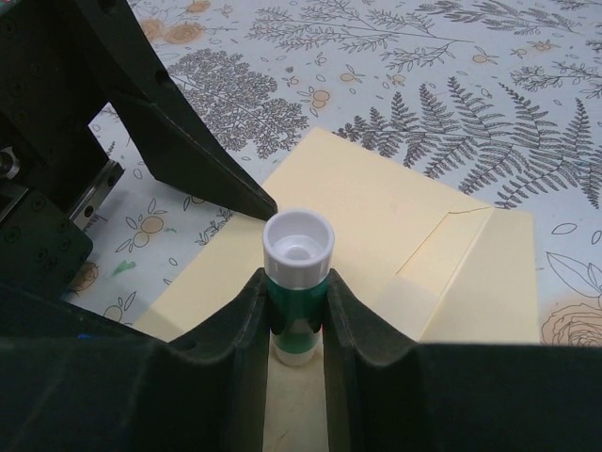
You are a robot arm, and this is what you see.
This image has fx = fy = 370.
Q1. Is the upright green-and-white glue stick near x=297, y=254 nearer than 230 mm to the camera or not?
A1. yep

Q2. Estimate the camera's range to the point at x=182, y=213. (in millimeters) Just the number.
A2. 203

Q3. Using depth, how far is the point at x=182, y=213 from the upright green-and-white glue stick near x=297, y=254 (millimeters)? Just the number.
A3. 121

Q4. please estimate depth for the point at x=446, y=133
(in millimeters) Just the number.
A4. 213

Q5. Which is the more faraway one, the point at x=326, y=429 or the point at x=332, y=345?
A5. point at x=326, y=429

